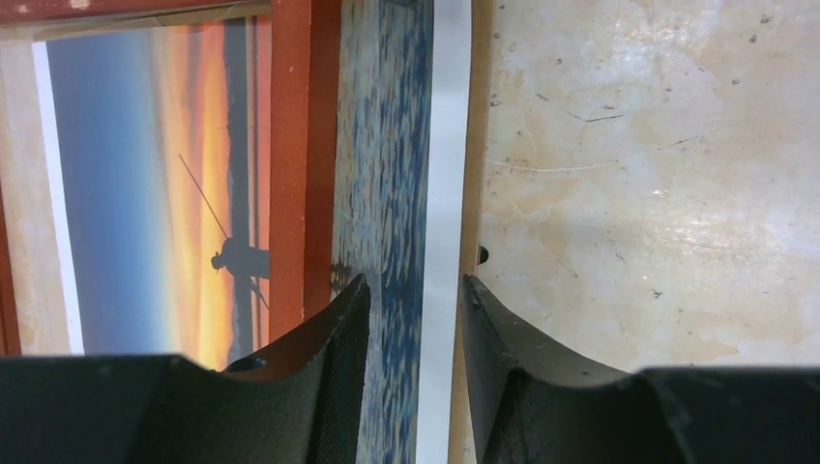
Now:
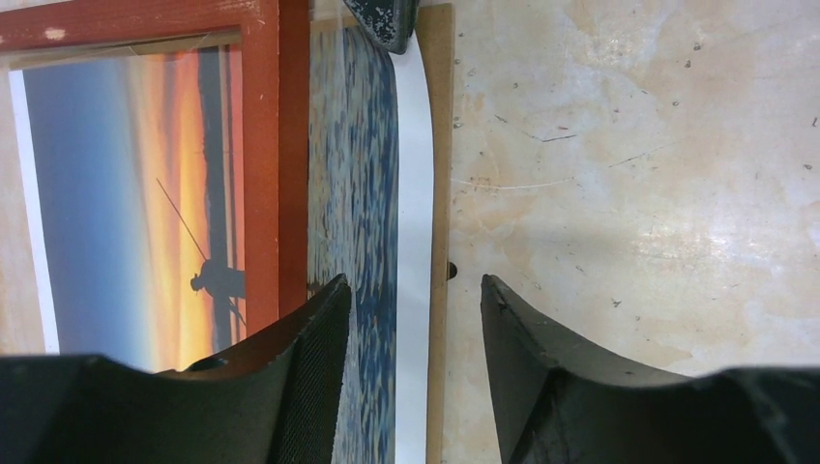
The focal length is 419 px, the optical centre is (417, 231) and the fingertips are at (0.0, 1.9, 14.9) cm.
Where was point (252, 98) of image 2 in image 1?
[282, 70]
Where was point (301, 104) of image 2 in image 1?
[331, 78]
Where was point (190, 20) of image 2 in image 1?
out of view
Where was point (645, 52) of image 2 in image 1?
[705, 26]
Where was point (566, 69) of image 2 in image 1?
[615, 44]
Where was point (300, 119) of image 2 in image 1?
[330, 93]
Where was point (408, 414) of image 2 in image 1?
[432, 397]
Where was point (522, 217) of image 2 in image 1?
[560, 201]
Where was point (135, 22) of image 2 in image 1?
out of view
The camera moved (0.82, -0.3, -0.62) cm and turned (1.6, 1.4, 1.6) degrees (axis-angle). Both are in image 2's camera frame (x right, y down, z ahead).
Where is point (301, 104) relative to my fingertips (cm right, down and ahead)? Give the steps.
Same point in image 1: (331, 78)
Lens distortion: small
With the camera's turn undone = (331, 78) rotated by (-1.6, -1.4, -1.6) degrees = (317, 93)
Parallax in x = 317 - 301 = 16 px
Pixels from centre = 317 - 417 = -100 px
Depth = (focal length * move right - pixels from centre * move ahead) / parallax = (419 * 0.82 - (-100) * (-0.62)) / 16 = (343.58 - 62) / 16 = 281.58 / 16 = 17.6 cm
Right of the camera = (x - centre x) * depth / focal length = (301 - 417) * 17.6 / 419 = -4.9 cm
Down from the camera = (y - centre y) * depth / focal length = (104 - 231) * 17.6 / 419 = -5.3 cm
From the fingertips = (right, down, depth) - fingertips = (-4.9, -5.3, 17.6) - (0.0, 1.9, 14.9) = (-4.9, -7.2, 2.7) cm
Between the fingers? no
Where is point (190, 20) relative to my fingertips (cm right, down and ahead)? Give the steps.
Same point in image 1: out of view, so can't triangulate
Depth: about 18.6 cm
Right of the camera: about -10.2 cm
Down from the camera: about -9.5 cm
From the fingertips = (right, down, depth) - fingertips = (-10.2, -9.5, 18.6) - (0.0, 1.9, 14.9) = (-10.2, -11.4, 3.7) cm
Between the fingers? no
